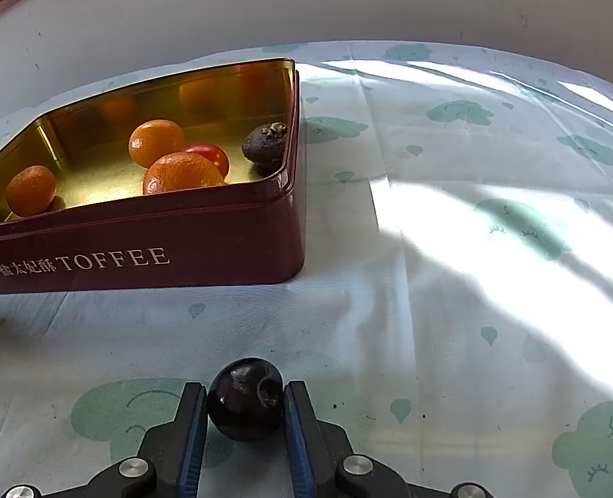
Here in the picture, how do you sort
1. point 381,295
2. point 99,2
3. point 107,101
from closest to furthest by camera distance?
point 381,295, point 107,101, point 99,2

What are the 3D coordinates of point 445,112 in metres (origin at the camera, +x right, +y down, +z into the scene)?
(0.115, -0.113, 0.284)

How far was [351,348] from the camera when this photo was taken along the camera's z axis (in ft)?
0.451

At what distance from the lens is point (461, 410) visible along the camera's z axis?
0.379 ft

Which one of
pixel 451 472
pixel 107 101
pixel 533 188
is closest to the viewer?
pixel 451 472

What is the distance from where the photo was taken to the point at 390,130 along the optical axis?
26.2cm

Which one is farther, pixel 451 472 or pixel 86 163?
pixel 86 163

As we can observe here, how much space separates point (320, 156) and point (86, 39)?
2.023 feet

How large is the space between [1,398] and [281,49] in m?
0.468

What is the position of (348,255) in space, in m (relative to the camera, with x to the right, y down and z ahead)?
(0.019, 0.003, 0.173)

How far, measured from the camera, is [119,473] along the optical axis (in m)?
0.064

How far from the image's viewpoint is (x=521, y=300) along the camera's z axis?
0.147 metres

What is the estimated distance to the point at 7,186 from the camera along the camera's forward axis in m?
0.217

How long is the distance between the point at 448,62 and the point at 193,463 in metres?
0.460

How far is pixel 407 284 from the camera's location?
0.519 feet

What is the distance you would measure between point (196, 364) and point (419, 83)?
0.325 m

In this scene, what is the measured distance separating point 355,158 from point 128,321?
0.164 metres

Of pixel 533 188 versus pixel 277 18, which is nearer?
pixel 533 188

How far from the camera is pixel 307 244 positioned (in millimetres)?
180

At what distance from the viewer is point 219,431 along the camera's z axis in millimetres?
107

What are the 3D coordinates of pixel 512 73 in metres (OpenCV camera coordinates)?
(0.252, -0.213, 0.372)

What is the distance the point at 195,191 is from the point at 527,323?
0.467 feet
